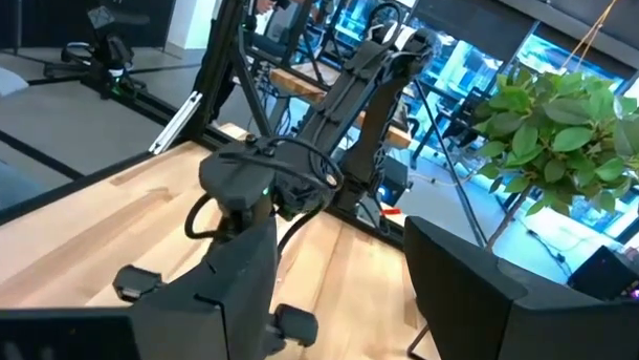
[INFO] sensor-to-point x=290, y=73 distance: 1.88 meters
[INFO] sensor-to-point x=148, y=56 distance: 3.80 meters
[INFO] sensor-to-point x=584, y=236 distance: 3.81 meters
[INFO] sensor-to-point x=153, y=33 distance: 3.78 meters
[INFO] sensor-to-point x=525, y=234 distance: 3.78 meters
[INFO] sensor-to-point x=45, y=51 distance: 2.76 meters
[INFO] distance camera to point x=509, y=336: 0.06 meters
